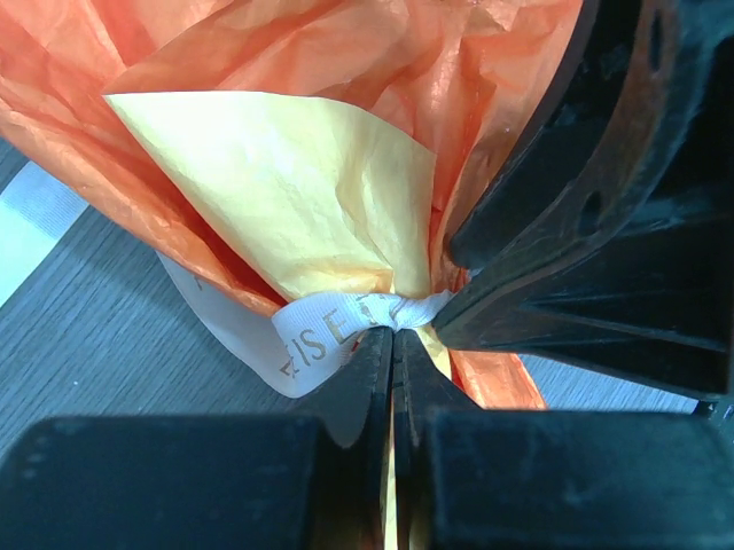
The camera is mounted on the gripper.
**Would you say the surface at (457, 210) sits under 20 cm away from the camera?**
yes

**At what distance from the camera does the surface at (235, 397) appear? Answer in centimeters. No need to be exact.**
21

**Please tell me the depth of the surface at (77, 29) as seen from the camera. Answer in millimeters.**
159

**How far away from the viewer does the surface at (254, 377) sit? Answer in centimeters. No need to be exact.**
21

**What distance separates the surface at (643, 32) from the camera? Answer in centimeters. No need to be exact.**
6

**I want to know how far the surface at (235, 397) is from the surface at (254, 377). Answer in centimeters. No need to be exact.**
1

